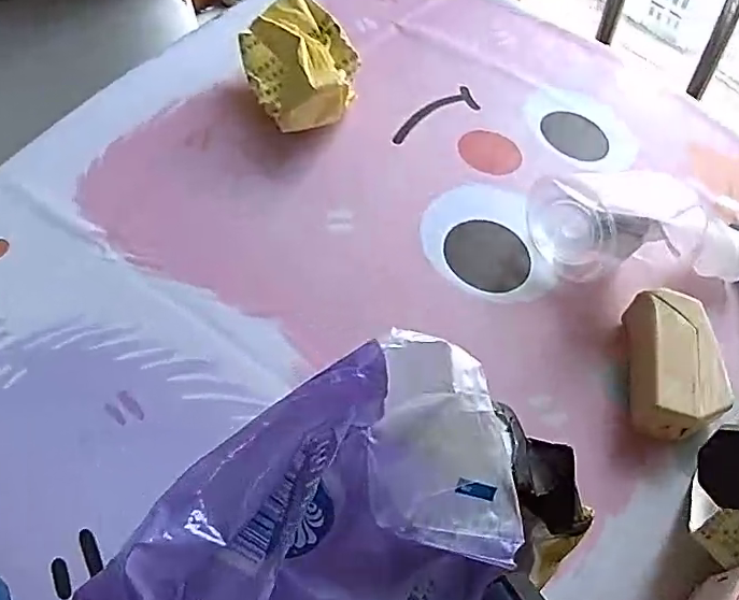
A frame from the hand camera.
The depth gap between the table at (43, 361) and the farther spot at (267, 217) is 2 inches.
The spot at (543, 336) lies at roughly 12 inches from the camera.
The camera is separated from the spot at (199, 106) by 14 inches.
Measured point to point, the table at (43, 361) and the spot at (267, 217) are 5 inches apart.
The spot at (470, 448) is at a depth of 7 inches.
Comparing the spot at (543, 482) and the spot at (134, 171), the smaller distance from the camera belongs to the spot at (543, 482).
